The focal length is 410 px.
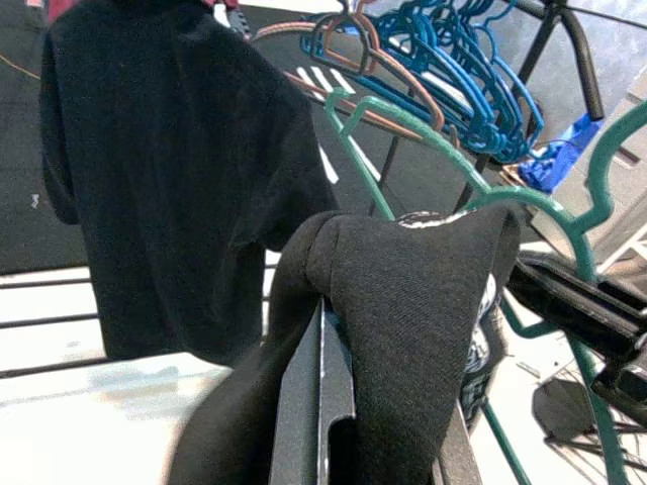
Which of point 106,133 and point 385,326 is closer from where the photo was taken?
point 385,326

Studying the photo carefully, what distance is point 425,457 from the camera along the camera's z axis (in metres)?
0.062

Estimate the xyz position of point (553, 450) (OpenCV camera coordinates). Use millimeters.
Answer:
(551, 509, 1009)

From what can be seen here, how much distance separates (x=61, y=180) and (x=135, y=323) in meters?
0.255

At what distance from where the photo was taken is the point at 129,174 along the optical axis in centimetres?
52.7

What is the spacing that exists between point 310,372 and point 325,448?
1.6 cm

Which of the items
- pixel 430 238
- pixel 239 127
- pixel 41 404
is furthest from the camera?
pixel 41 404

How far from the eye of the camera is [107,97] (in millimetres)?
474

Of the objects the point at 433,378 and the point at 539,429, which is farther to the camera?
the point at 539,429

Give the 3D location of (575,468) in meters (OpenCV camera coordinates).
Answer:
(0.594, 0.543, 0.992)

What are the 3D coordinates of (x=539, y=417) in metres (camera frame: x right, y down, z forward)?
(0.535, 0.446, 1.045)

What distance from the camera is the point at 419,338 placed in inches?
2.80

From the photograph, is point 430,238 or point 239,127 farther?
point 239,127

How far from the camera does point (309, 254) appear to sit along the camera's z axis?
0.345 ft

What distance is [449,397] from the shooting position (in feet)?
0.214

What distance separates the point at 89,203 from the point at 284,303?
0.551 meters

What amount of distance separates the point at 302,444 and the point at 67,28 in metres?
0.557

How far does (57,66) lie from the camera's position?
0.479 metres

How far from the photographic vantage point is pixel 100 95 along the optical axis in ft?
1.559

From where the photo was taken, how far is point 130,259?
61.2 centimetres

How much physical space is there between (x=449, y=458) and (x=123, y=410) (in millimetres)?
968

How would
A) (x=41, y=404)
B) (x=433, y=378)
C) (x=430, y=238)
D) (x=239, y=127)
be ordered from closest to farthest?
1. (x=433, y=378)
2. (x=430, y=238)
3. (x=239, y=127)
4. (x=41, y=404)

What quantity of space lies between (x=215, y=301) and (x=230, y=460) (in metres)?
0.521
